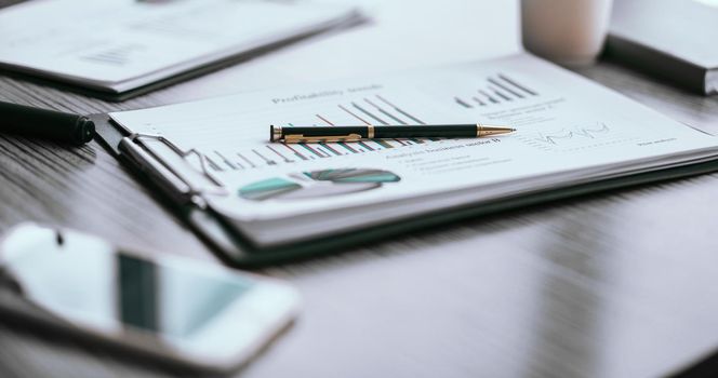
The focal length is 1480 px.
Operator: Longest side of the white paper document at (417, 166) — how long, in meters? Format: JSON
Robot: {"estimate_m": 0.320}
Operator: Give the true size of the gold and black pen along its longest axis. Use meters. Format: JSON
Robot: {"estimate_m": 0.133}
